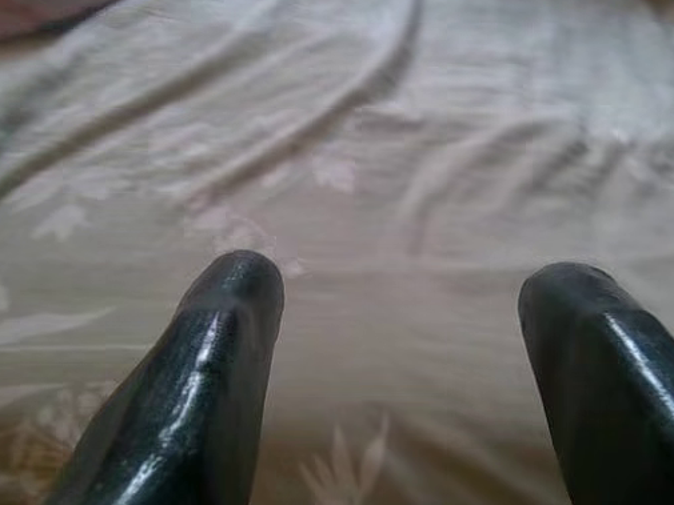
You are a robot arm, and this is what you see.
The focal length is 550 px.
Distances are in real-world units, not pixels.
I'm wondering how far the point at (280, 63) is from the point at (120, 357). The segment joining the point at (120, 357) and the point at (280, 63) has a length of 11.3 inches.
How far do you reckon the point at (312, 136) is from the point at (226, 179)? Straight-line distance, the point at (312, 136) to the point at (226, 179): 3.0 inches.
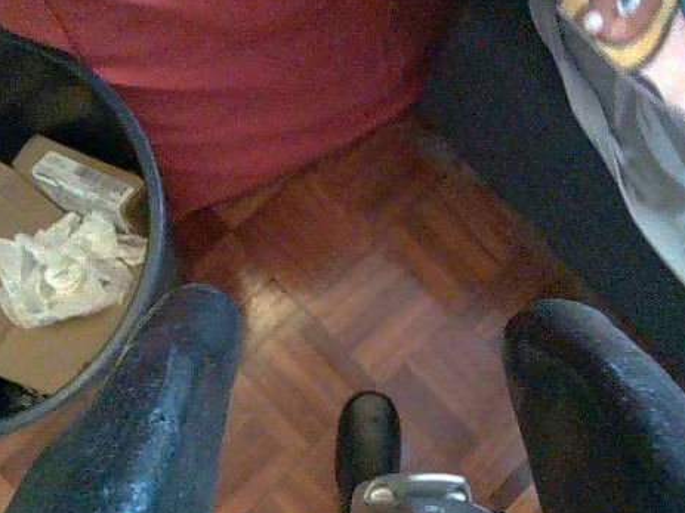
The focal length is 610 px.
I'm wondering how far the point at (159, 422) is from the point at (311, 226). The segment joining the point at (311, 226) and the point at (159, 422) has a length of 25.7 inches.
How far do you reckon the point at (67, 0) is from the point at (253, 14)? Straight-line distance, the point at (67, 0) to the point at (253, 14): 5.0 inches.
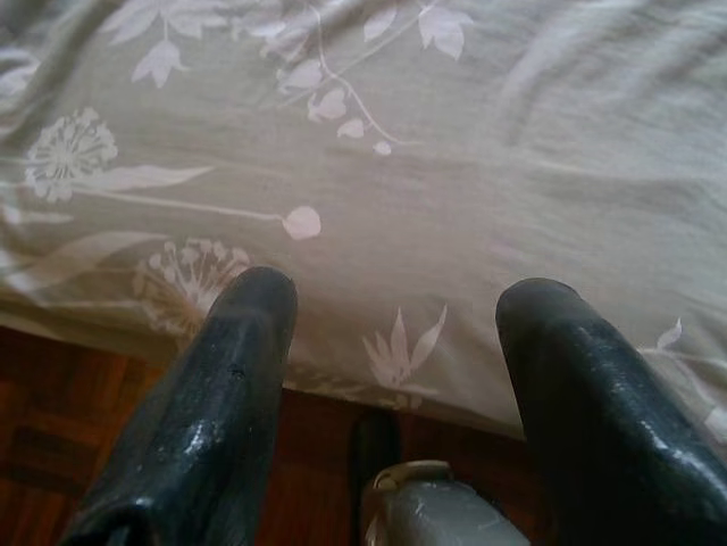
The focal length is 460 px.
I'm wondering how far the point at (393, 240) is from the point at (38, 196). The segment joining the point at (38, 196) and the point at (393, 240) has a length of 8.7 inches.
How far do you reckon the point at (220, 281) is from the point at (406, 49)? Straight-line distance, the point at (220, 281) to the point at (406, 49): 7.3 inches.
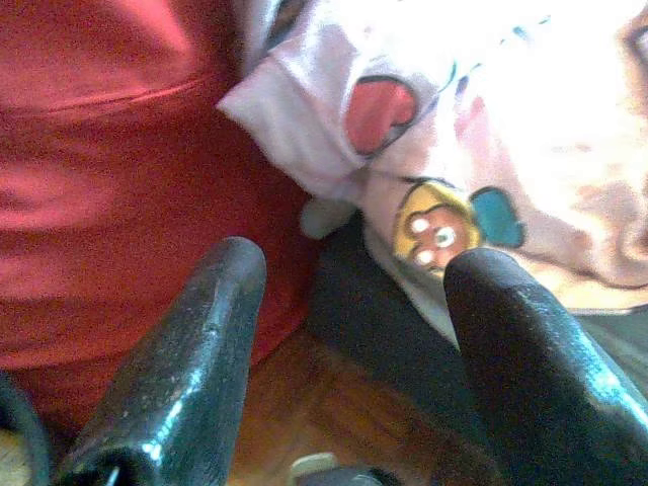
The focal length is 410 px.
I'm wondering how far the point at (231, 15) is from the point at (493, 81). The segment joining the point at (493, 81) and the point at (231, 15) has a length of 7.9 inches.
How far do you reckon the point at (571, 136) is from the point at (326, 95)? Straight-line distance, the point at (571, 136) to the point at (326, 95): 7.4 inches.
